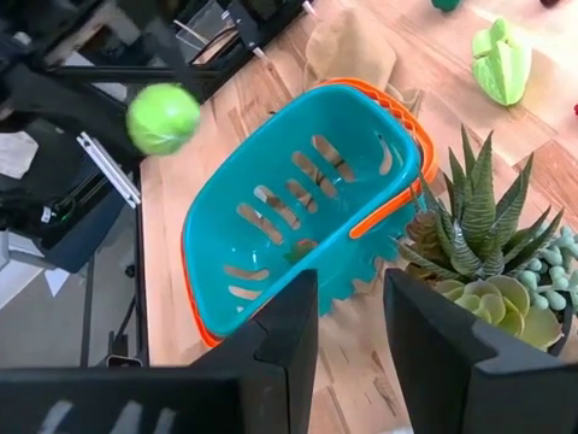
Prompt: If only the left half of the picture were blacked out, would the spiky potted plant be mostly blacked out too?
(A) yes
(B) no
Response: (B)

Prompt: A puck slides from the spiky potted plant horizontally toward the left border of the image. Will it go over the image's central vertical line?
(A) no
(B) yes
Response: (B)

